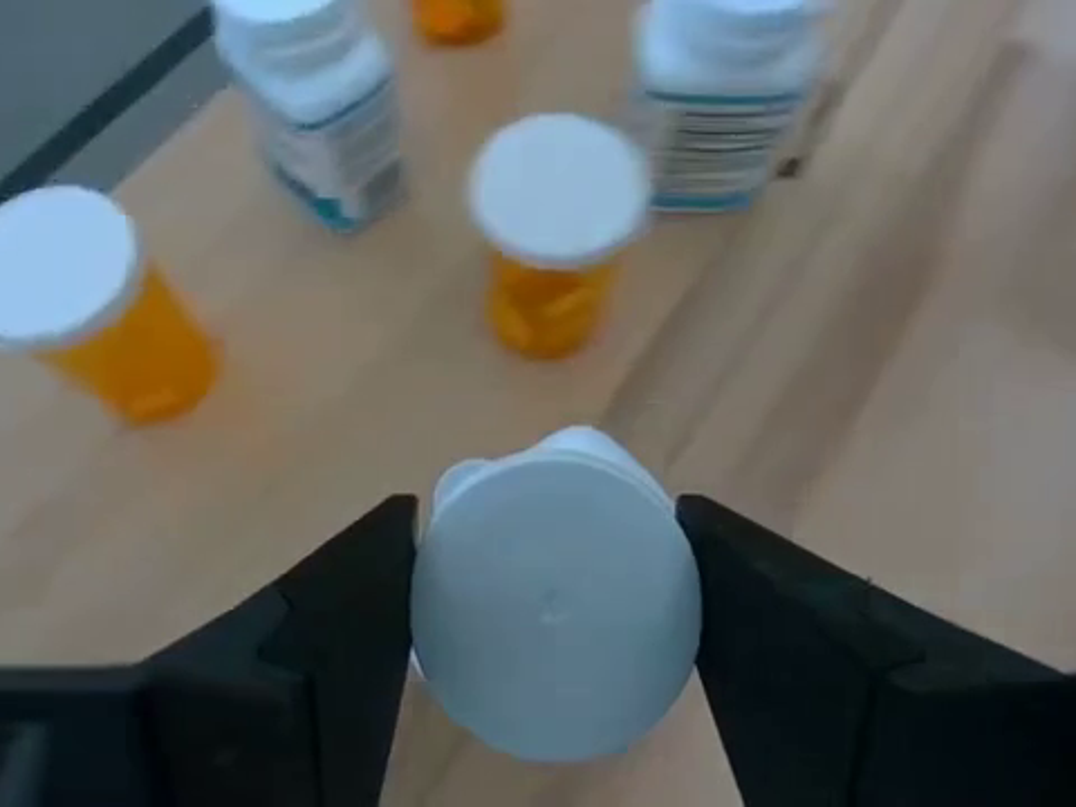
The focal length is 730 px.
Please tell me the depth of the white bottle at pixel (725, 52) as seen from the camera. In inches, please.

~7.7 in

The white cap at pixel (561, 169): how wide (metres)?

~0.044 m

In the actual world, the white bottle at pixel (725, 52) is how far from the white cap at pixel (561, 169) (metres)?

~0.061 m

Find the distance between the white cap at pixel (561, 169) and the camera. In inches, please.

~7.2 in

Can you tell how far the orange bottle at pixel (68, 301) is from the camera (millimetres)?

~171 mm

